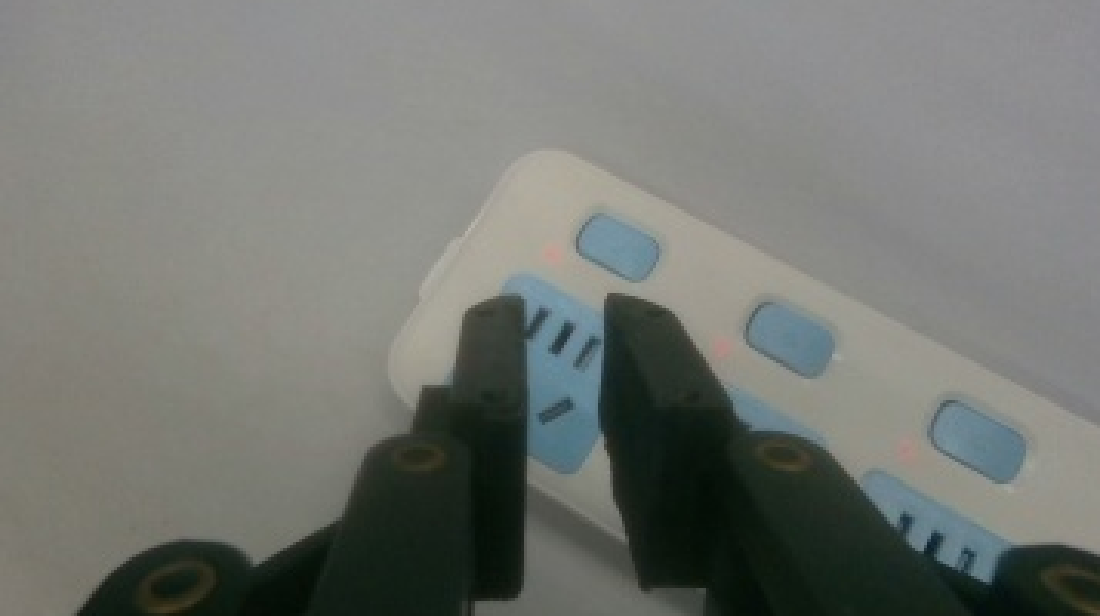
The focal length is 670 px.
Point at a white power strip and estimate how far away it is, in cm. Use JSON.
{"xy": [842, 411], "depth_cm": 14.0}
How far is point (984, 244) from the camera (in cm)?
17.8
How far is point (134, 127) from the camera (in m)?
0.20
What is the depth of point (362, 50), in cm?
20.3
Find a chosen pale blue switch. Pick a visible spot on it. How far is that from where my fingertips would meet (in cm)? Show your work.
Where the fingertips would meet: at (557, 343), depth: about 11.2 cm
Chosen pale blue switch: at (620, 244), depth: about 15.2 cm
Forward = object depth - fingertip depth = 15.2 - 11.2 = 4.0 cm
Right of the fingertips: about 1.8 cm
Down from the fingertips: about -2.0 cm
Straight-line distance = sqrt(forward^2 + right^2 + down^2) = sqrt(4.0^2 + 1.8^2 + (-2.0)^2) = 4.8 cm
